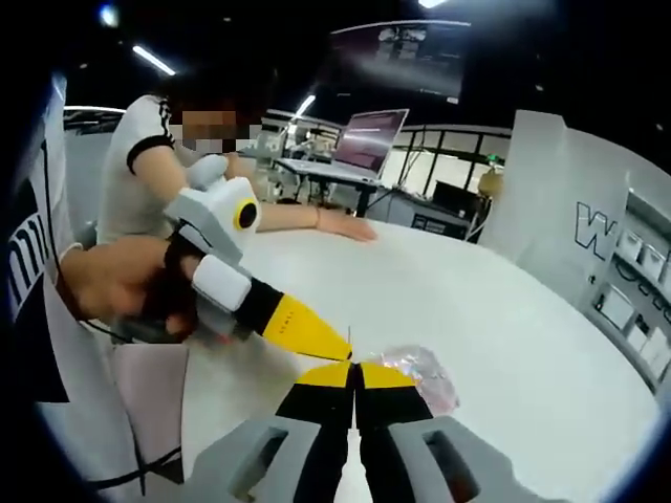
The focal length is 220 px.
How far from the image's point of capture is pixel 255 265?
279 millimetres

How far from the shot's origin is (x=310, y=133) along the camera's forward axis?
15.079ft

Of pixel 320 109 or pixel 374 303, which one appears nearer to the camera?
pixel 374 303

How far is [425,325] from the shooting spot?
25.6 cm

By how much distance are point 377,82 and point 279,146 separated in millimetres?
5006

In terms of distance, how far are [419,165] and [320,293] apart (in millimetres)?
4940

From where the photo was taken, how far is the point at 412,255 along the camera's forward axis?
50.1 cm

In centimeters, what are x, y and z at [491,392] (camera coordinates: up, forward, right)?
(-13.8, 16.4, 14.9)

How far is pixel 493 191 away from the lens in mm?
2438

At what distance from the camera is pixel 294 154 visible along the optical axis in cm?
471.5

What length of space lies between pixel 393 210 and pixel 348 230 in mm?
2074

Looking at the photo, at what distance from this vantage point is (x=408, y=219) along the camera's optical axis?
7.388 feet

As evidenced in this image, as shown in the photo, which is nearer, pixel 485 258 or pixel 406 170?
pixel 485 258

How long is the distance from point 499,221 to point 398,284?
10.518ft

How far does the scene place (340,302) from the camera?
0.259 m

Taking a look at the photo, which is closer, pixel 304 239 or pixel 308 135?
pixel 304 239

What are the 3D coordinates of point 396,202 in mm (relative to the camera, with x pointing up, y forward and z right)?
(639, 2401, 548)

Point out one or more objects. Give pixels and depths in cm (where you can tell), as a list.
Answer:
- laptop (367, 141): 66.4 cm
- bag (421, 378): 17.5 cm
- person (157, 157)
- round table (503, 304): 38.4 cm
